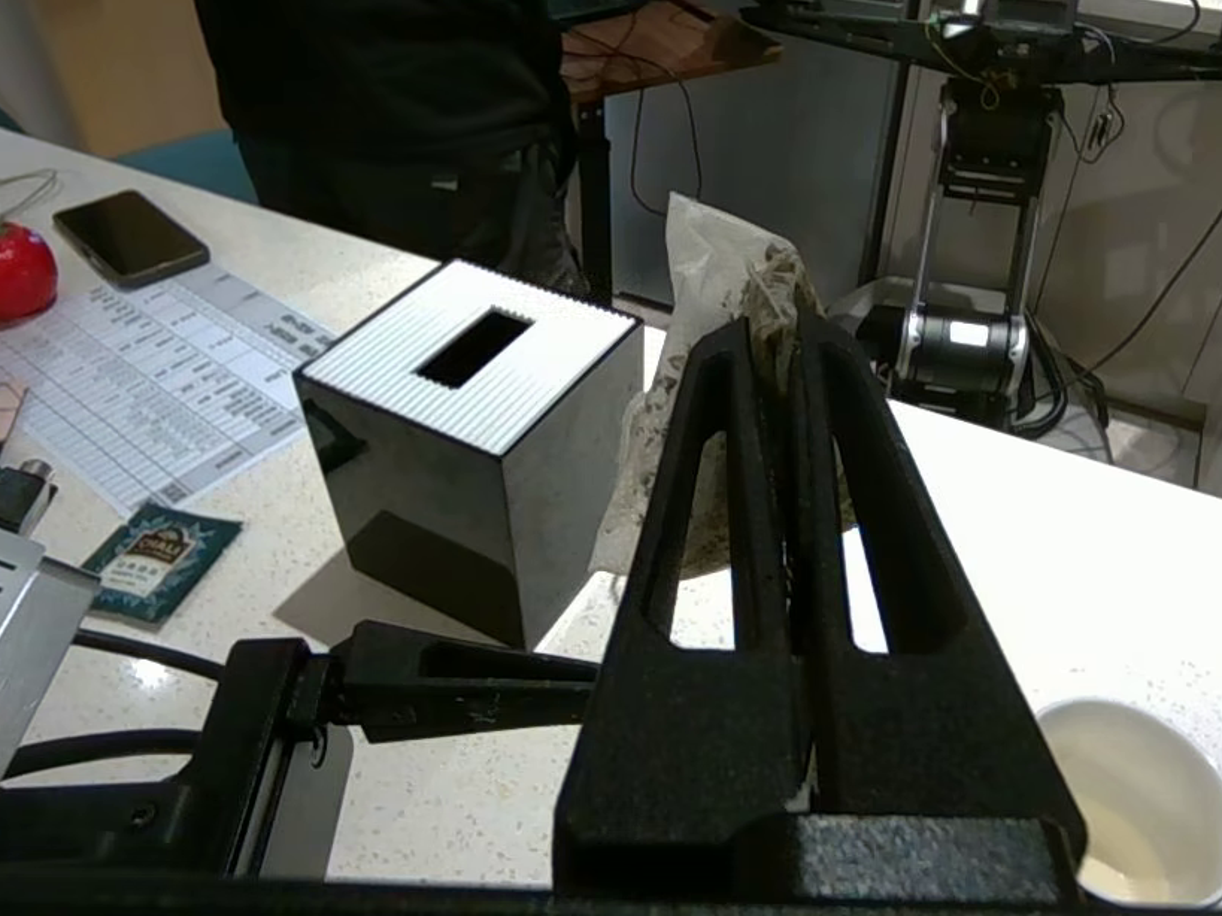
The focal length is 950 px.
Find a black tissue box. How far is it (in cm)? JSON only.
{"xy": [469, 440], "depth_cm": 45.1}
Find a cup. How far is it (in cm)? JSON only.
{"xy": [1148, 797], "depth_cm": 39.7}
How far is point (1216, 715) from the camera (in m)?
0.503
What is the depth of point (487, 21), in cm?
92.0
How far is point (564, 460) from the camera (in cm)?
49.7
